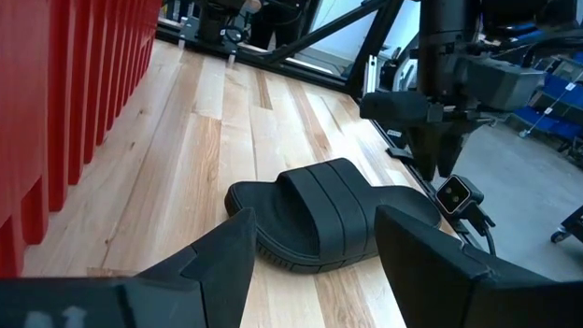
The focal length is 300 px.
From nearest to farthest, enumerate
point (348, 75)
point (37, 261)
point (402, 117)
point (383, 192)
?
point (37, 261) < point (402, 117) < point (383, 192) < point (348, 75)

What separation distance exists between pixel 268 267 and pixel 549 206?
4007mm

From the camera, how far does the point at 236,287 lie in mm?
77

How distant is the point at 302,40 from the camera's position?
0.705 meters

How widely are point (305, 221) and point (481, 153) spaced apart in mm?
4298

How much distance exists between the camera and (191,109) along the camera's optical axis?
0.438 metres

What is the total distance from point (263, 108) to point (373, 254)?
325 mm

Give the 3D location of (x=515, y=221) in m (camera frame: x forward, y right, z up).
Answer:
(2.559, 1.918, -0.497)

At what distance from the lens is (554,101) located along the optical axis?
4822mm

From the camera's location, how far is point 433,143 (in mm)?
342

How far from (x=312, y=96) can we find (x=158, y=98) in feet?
1.138

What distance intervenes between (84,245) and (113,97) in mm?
157

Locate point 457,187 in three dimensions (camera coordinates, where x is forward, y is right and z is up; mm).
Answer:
(426, 235, -33)

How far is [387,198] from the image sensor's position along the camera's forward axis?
1.170 feet

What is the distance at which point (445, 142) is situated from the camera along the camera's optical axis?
1.187 ft

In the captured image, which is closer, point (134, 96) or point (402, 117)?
point (402, 117)

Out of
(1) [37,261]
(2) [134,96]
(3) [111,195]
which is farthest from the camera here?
(2) [134,96]

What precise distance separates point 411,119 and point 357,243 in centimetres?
13.6

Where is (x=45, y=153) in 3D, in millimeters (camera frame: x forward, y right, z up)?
(169, -139, 6)

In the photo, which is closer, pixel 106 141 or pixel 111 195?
pixel 111 195

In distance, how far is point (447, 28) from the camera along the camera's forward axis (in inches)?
12.20

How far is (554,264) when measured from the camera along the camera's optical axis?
2.202m

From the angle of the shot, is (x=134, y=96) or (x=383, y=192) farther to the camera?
(x=134, y=96)
